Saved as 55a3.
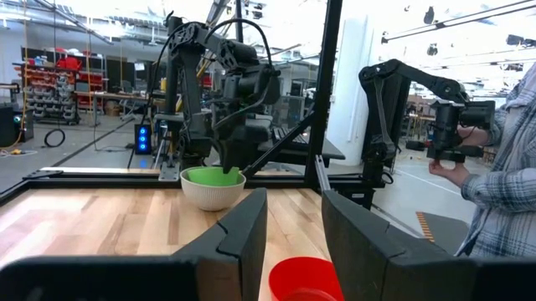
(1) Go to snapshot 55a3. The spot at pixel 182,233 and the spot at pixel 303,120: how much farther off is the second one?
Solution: 31.5cm
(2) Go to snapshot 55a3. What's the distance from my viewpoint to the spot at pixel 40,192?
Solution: 62.0cm
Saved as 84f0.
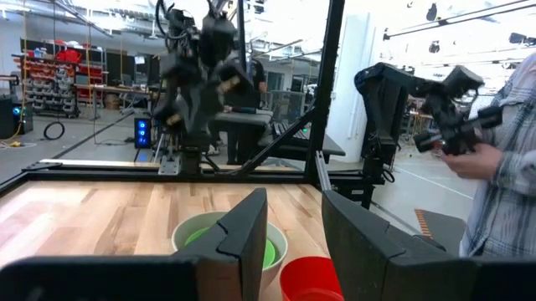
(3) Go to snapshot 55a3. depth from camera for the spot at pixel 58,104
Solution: 416.5cm
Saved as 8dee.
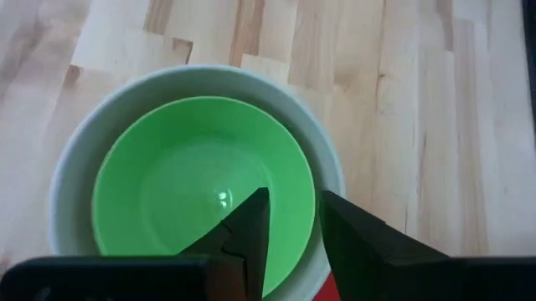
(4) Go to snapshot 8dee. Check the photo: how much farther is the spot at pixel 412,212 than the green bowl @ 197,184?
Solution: 5.8cm
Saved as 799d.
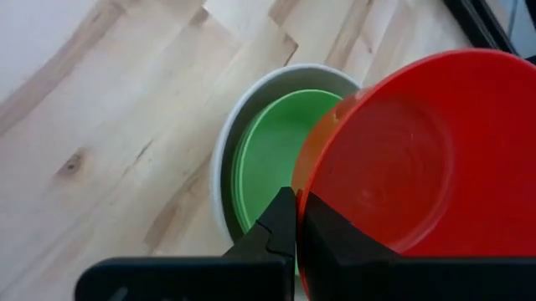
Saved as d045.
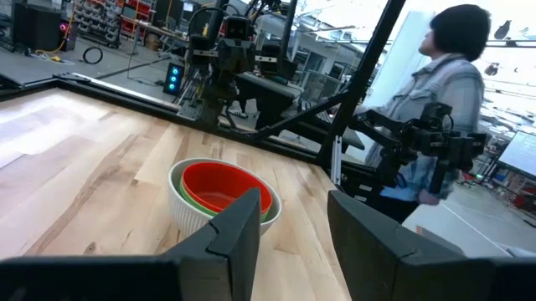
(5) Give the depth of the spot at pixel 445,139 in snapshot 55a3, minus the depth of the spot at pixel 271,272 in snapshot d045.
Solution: 18.2cm
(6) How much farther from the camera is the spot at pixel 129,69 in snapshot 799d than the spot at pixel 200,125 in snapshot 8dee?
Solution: 2.9cm
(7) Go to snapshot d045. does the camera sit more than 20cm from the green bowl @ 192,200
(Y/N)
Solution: Y
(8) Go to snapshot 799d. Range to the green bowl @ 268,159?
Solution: 21.1cm
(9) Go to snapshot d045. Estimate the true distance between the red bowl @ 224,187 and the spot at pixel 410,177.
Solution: 76.2cm
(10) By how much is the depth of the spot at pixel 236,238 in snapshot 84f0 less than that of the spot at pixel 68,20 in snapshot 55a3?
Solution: 383.9cm
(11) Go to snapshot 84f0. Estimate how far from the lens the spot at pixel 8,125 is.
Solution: 351.5cm
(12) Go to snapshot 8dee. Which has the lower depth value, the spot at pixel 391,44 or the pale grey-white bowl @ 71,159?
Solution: the pale grey-white bowl @ 71,159
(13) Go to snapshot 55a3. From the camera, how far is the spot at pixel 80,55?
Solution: 408.2cm
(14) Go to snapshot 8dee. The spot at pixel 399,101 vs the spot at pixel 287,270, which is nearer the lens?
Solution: the spot at pixel 287,270
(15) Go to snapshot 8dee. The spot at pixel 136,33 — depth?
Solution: 22.5cm
